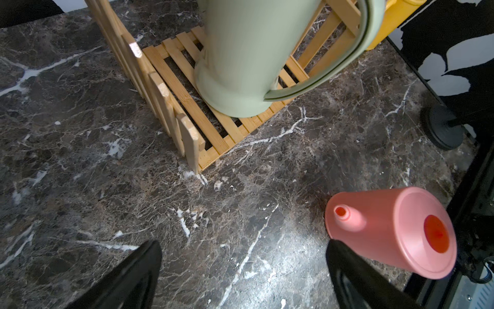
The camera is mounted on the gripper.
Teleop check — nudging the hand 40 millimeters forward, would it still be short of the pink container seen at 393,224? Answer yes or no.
Yes
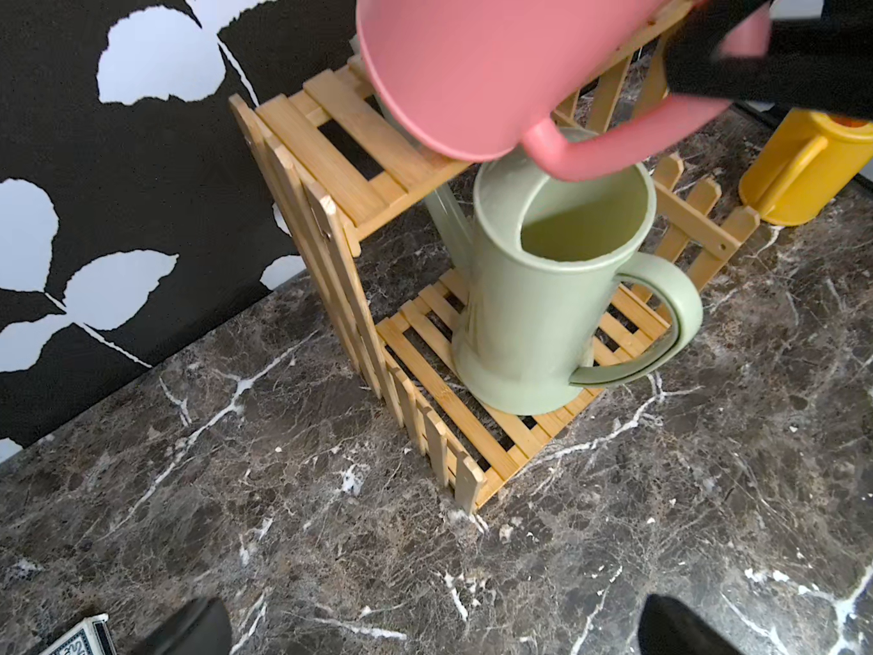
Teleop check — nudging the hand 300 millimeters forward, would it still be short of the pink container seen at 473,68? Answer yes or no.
No
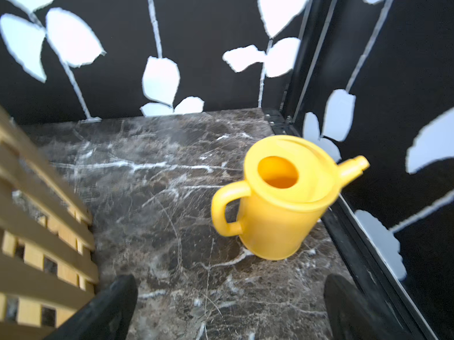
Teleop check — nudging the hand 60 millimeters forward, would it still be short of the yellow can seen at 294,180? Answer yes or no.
Yes
